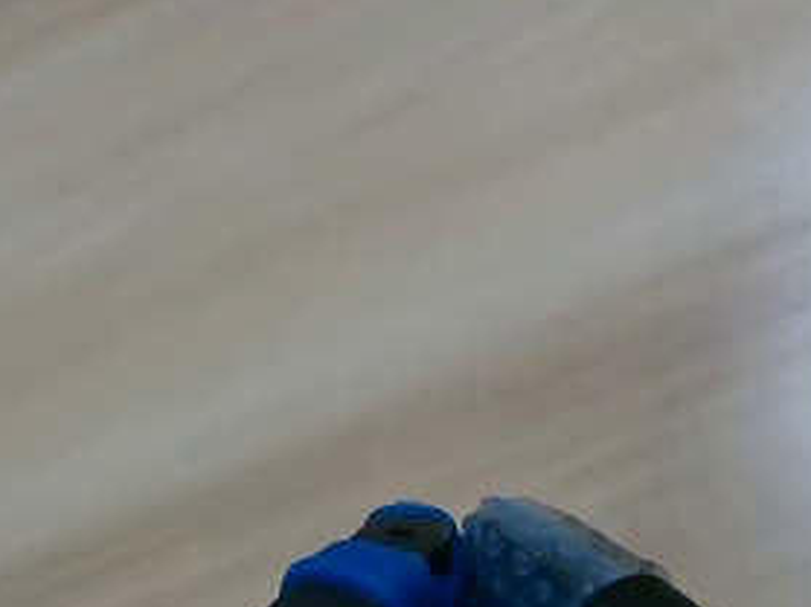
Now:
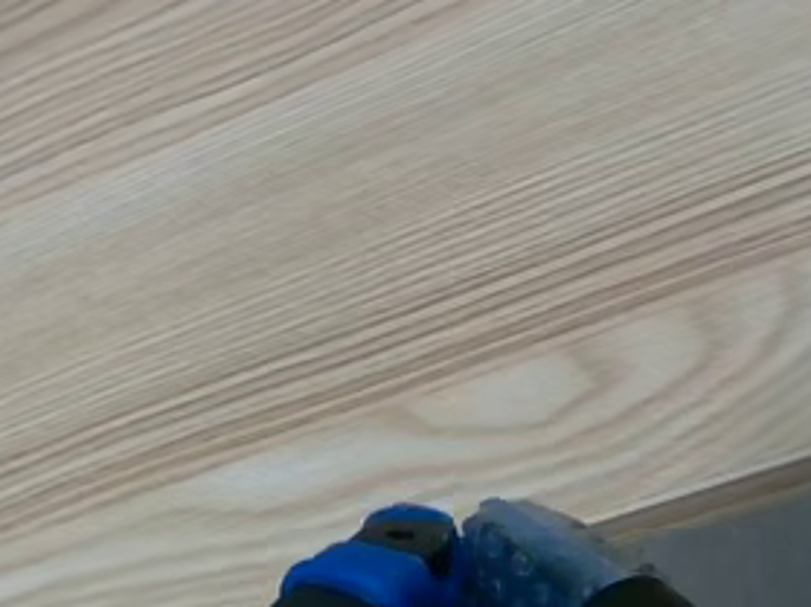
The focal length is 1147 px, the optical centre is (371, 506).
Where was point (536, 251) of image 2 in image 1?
out of view
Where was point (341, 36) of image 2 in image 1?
out of view
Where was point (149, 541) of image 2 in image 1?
out of view
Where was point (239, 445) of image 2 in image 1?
out of view
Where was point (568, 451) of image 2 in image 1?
out of view
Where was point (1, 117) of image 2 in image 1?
out of view
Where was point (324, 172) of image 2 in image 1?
out of view
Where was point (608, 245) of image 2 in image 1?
out of view
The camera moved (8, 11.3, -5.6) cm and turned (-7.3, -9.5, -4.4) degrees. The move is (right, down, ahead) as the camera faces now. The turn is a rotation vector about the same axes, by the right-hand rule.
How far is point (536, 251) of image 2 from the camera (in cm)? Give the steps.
In image 1: out of view, so can't triangulate
Estimated depth ~ 21.9 cm
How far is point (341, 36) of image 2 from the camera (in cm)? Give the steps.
In image 1: out of view, so can't triangulate
Estimated depth ~ 25.8 cm
